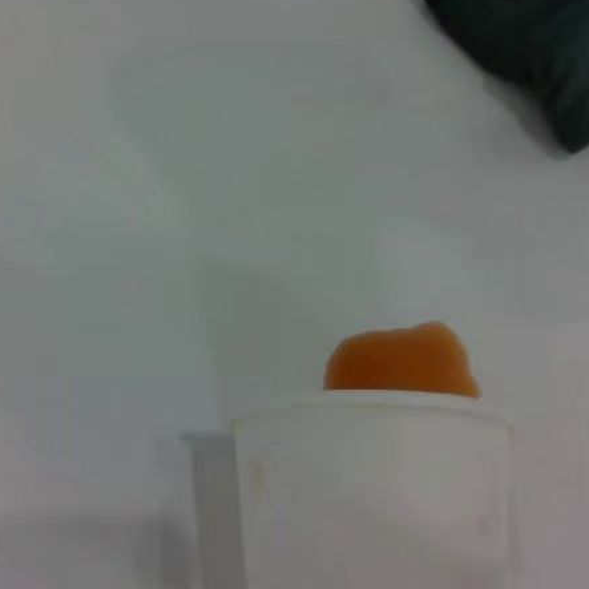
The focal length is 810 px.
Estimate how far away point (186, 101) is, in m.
0.304
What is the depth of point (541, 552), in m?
0.237
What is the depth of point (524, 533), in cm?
23.9
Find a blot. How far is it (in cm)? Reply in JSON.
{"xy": [400, 360], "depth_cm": 25.8}
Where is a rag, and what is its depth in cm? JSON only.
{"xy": [545, 31], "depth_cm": 29.9}
